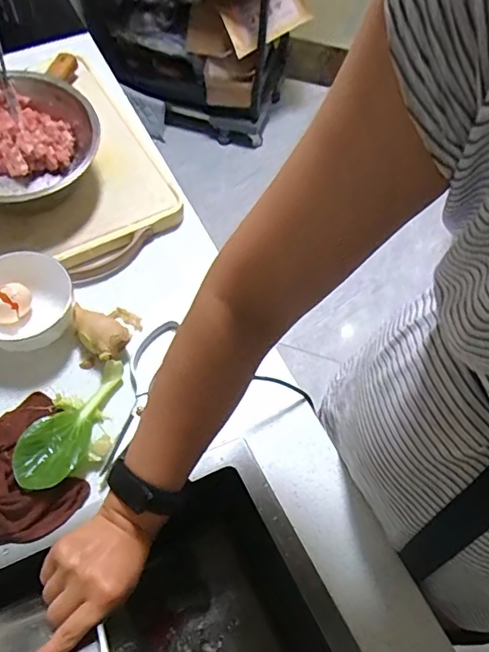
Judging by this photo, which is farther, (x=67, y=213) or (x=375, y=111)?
(x=67, y=213)

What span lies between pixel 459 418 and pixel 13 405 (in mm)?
454

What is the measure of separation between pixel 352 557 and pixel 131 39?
1.99 meters

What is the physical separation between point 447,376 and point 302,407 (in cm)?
20.2

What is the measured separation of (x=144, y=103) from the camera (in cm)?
204.2

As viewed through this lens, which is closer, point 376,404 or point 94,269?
point 376,404

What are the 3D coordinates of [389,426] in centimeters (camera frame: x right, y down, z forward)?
(12.2, 9.0, 43.2)

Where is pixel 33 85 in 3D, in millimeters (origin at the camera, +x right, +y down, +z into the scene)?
(-284, -300, 748)

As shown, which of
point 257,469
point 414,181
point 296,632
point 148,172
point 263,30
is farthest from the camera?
point 263,30

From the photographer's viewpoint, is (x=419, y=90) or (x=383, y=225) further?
(x=383, y=225)

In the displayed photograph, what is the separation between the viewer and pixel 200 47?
2.02 m

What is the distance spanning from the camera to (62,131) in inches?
29.06

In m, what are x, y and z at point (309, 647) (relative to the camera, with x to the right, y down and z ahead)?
(0.093, 0.454, 0.636)

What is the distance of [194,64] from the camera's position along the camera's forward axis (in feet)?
7.24

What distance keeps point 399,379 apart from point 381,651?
0.828ft

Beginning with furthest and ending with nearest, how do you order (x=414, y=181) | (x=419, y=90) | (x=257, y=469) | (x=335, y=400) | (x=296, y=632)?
(x=296, y=632)
(x=335, y=400)
(x=257, y=469)
(x=414, y=181)
(x=419, y=90)

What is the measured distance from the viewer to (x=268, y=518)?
0.49 m

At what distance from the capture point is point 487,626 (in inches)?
17.07

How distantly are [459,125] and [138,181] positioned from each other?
1.795 ft

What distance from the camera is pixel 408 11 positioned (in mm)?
248

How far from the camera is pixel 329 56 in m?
2.68

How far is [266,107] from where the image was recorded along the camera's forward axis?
2.18 meters

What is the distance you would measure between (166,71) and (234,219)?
0.60 m
